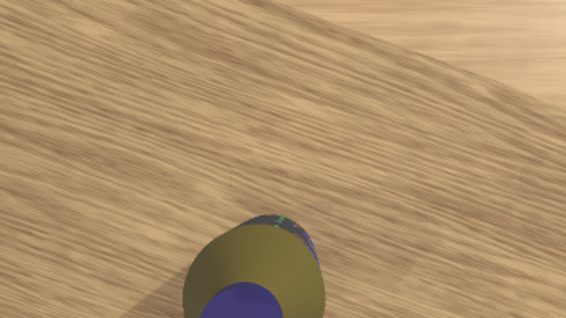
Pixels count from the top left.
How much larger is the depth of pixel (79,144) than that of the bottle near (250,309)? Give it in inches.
7.7 inches
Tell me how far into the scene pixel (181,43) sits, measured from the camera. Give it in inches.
14.9 inches
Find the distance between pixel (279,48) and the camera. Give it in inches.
14.8 inches
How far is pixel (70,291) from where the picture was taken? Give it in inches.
14.6 inches
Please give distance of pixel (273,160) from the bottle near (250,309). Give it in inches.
7.8 inches
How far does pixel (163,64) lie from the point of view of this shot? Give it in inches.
14.9 inches
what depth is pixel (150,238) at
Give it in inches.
14.6 inches
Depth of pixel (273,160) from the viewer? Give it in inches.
14.6 inches
